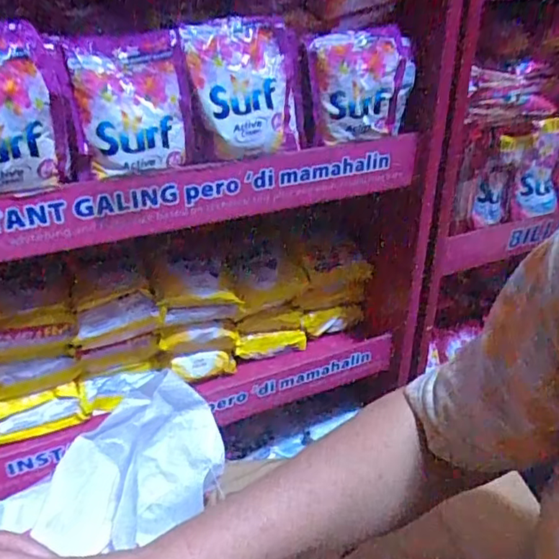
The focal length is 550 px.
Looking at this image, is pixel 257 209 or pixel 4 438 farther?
pixel 4 438

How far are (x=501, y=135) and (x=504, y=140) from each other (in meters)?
0.01

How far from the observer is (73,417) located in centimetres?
56.3

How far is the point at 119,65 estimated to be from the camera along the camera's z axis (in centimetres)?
40.7

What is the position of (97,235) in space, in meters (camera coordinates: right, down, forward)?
(-0.142, -0.035, 0.434)

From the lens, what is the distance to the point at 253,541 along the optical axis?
0.33 metres

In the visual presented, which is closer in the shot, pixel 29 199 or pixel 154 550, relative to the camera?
pixel 154 550

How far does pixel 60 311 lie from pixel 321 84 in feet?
1.02

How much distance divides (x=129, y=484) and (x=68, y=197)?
23.4cm

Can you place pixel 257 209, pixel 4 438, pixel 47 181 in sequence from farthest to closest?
pixel 4 438 → pixel 257 209 → pixel 47 181

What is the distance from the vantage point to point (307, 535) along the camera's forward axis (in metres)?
0.34

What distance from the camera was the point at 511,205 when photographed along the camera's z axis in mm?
686

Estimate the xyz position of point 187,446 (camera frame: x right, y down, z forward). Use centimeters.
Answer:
(-8.1, 14.8, 49.0)

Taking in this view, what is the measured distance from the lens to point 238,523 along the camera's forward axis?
341 mm

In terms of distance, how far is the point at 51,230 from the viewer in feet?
1.37

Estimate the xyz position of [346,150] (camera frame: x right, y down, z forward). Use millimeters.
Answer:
(60, -116, 499)

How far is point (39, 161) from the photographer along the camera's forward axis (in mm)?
389

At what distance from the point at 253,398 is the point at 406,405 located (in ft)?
0.80

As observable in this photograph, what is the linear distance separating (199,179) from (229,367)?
9.94 inches

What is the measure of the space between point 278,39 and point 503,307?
27.9 centimetres

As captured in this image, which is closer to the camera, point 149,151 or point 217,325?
point 149,151

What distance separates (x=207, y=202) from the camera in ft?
1.52

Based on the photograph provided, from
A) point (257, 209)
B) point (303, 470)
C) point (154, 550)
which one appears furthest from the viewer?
point (257, 209)
